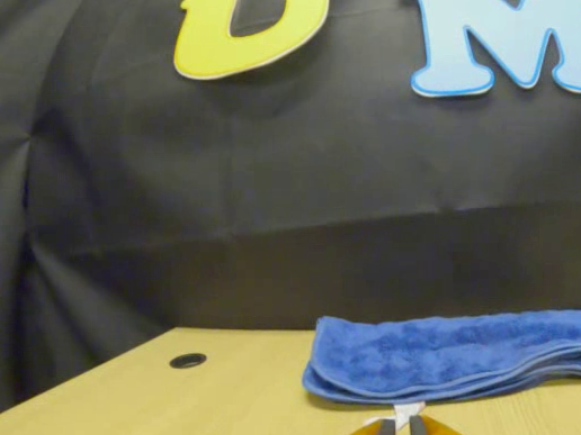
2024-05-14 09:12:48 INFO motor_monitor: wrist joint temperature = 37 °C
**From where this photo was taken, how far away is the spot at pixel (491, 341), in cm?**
Somewhere near 32.9 cm.

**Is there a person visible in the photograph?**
No, there is no person visible in the photograph.

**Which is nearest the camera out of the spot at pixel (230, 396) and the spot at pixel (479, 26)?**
The spot at pixel (230, 396) is closest.

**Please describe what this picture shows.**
The picture shows folded blue cloth on a light wooden surface in front of a dark backdrop, with parts of a yellow letter and a light blue letter visible above and the tip of a gripper at the bottom edge.

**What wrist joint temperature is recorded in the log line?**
37 °C

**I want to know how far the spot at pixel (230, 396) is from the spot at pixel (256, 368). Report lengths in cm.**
They're about 8.3 cm apart.

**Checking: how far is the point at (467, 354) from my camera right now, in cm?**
The depth is 31.0 cm.

